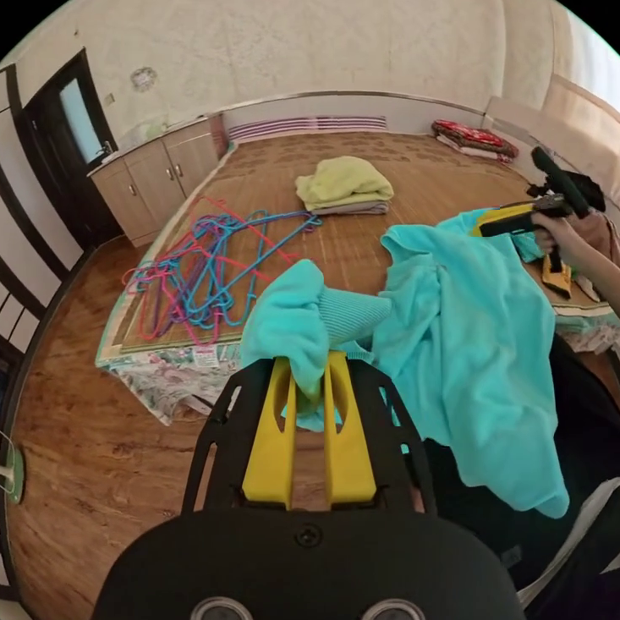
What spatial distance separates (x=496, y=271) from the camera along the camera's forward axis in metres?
0.433

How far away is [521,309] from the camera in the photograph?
378mm

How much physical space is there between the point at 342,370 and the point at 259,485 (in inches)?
2.39

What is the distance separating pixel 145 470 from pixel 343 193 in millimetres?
1283

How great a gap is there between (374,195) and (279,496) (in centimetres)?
72.1

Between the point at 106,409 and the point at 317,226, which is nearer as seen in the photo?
the point at 317,226

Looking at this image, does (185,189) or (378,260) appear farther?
(185,189)

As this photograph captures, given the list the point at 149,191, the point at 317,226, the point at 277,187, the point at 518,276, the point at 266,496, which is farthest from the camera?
the point at 149,191

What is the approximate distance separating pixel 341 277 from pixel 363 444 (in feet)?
1.441

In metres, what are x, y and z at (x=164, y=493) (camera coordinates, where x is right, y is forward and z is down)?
(-0.609, 0.667, 0.712)

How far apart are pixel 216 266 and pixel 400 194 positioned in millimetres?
658

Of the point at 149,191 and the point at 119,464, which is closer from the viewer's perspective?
the point at 119,464

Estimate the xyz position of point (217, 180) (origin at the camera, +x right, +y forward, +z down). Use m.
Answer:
(-0.464, 1.098, -0.675)

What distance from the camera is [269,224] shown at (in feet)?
2.208

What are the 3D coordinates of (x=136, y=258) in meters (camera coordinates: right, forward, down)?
(-1.497, 1.763, -0.506)

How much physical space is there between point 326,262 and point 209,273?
271 mm

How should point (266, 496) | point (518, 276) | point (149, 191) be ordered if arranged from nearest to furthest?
point (266, 496)
point (518, 276)
point (149, 191)

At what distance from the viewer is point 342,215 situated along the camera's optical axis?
26.47 inches

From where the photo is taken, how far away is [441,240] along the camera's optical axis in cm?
47.8

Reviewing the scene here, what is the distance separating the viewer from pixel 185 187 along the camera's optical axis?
1.600 meters

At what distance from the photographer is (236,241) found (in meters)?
0.626

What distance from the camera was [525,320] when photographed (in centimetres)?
35.8

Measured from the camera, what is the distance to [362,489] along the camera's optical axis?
0.177 ft
